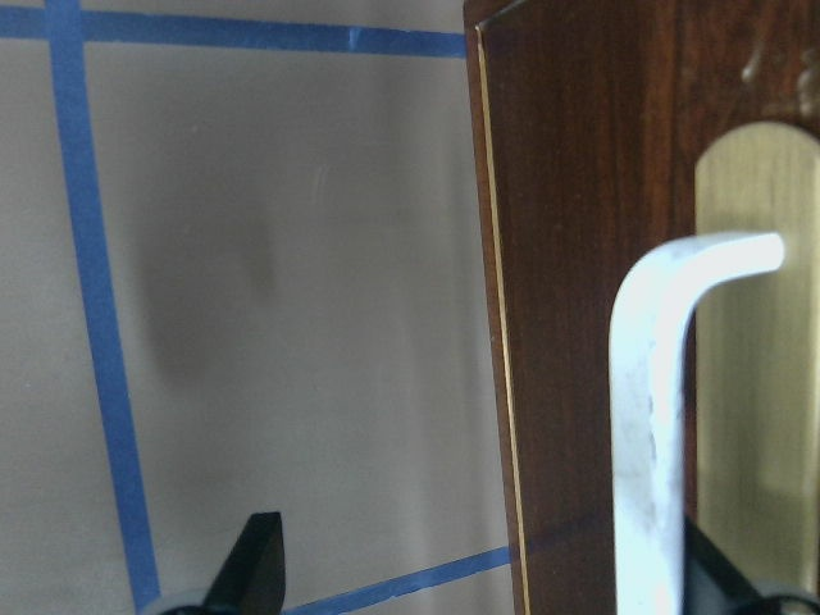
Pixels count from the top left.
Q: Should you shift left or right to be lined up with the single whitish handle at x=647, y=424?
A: Right.
